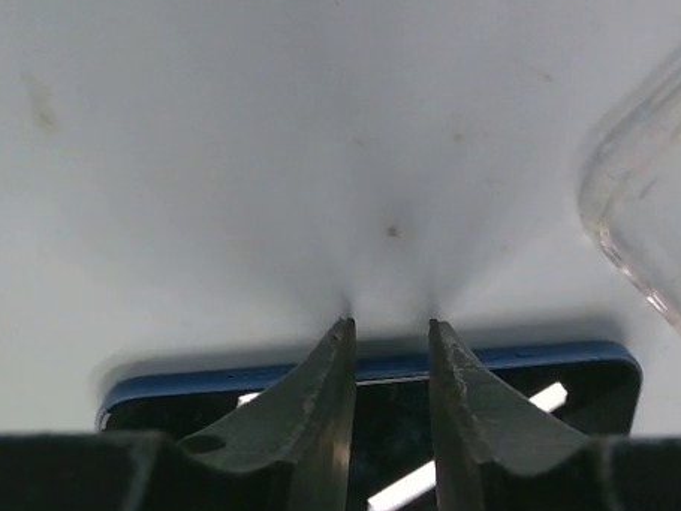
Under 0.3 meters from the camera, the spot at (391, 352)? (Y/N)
Y
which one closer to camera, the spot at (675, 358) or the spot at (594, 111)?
the spot at (594, 111)
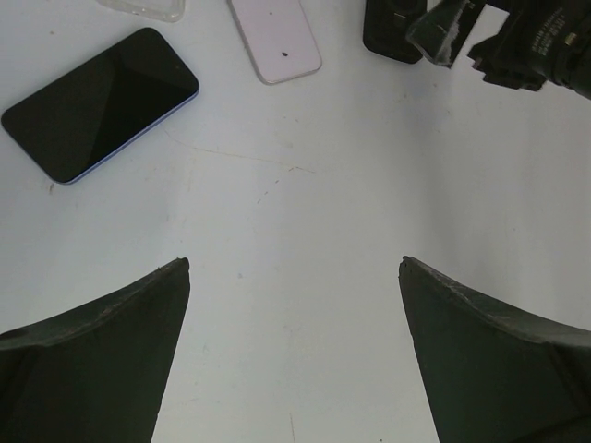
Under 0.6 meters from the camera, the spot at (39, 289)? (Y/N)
Y
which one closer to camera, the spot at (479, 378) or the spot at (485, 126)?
the spot at (479, 378)
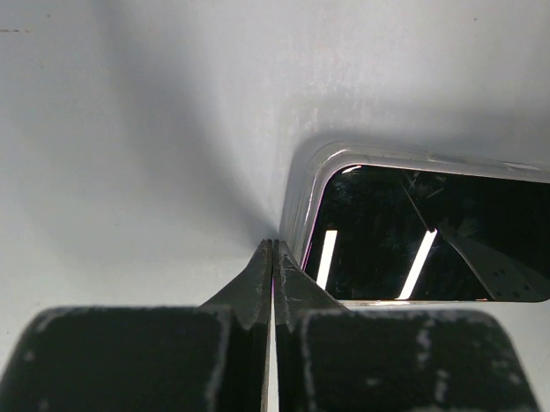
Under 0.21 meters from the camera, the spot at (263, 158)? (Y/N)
Y
